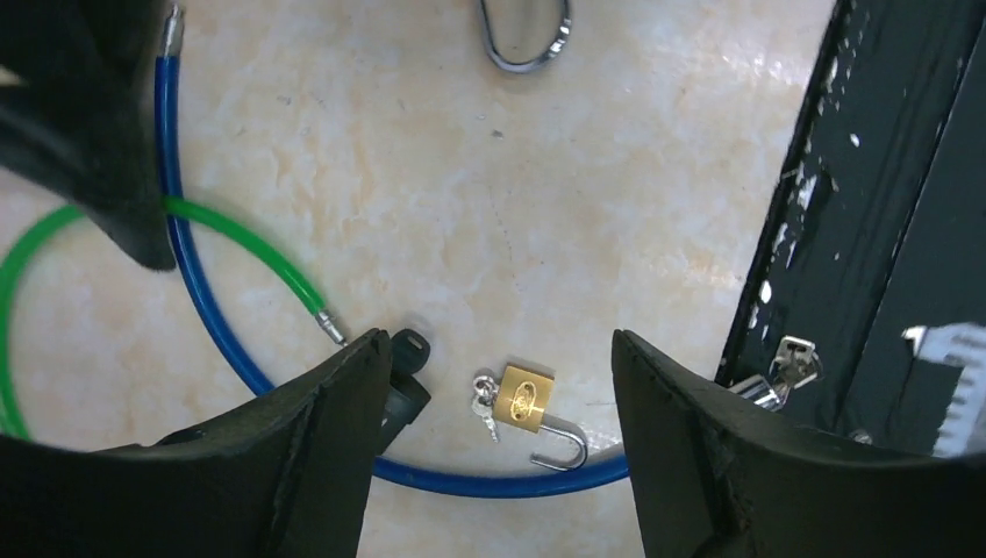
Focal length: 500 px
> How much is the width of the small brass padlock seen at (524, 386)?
3.0 cm
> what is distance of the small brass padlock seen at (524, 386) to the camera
31.0 cm
